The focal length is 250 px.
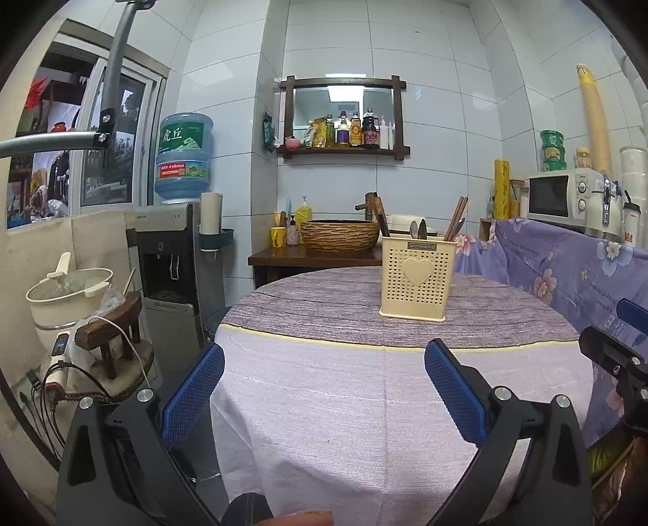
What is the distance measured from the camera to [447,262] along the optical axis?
15.95 inches

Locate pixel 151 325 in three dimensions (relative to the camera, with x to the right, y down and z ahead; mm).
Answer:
(-818, 255, 950)

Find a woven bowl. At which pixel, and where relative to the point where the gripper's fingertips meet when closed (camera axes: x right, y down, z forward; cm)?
[340,236], offset (6.8, -18.1, 90.6)

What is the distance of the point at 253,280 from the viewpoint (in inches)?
45.49

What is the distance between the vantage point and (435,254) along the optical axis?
0.408 meters

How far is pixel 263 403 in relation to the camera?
0.243 meters

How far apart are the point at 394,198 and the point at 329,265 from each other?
662 millimetres

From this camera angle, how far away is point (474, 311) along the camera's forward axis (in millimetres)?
468

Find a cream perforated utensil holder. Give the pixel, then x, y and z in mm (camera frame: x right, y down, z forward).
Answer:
(417, 279), at (170, 14, 431)

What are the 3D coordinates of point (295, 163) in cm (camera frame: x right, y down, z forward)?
(-17.5, -65.1, 138.8)

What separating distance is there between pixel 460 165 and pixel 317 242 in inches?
40.90

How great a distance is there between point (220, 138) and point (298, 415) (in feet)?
3.957

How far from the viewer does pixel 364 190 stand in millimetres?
1389

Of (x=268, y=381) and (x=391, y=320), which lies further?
(x=391, y=320)

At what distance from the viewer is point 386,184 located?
53.81 inches

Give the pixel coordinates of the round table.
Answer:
[308, 307]

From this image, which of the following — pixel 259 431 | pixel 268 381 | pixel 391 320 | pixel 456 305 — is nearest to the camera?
pixel 259 431

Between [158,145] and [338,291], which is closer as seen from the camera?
[338,291]

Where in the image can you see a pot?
(69, 299)

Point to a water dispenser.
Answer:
(174, 259)

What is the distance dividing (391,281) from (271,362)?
0.848 feet

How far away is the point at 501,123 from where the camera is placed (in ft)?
3.688
